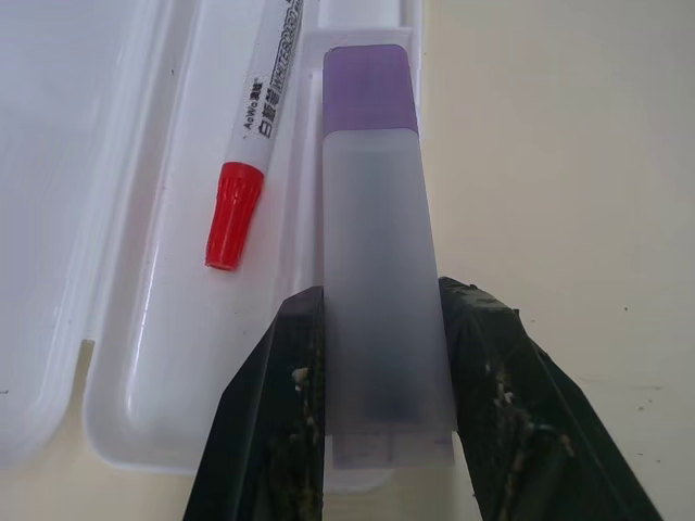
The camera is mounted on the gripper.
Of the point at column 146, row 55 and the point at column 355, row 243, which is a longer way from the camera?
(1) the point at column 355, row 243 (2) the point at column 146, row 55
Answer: 2
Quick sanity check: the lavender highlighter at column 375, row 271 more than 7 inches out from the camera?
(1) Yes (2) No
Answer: 2
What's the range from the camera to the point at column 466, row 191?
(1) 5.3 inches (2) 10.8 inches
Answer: 1
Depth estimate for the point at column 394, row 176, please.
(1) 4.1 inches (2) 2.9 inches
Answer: 1
